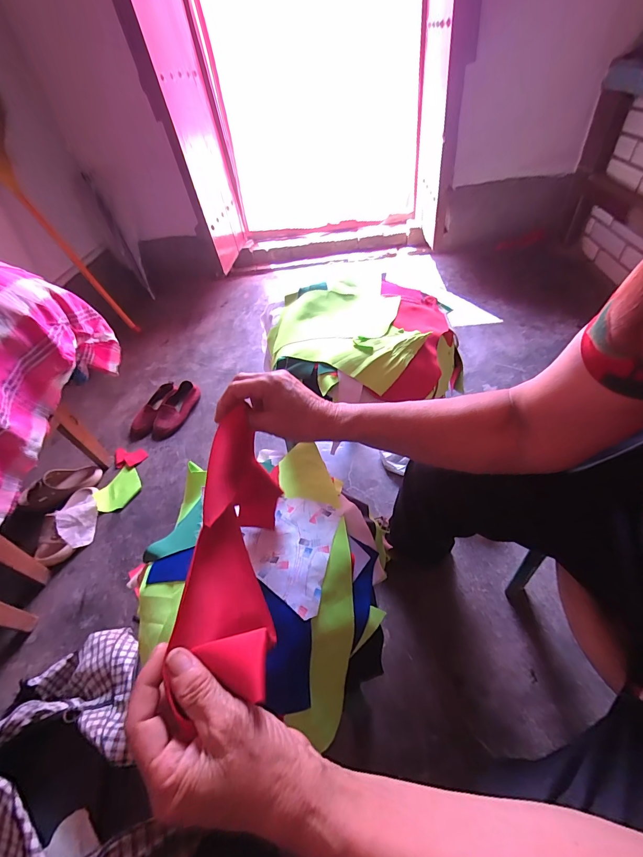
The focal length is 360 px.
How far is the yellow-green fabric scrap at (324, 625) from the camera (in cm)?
43.3
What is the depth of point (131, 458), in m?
1.063
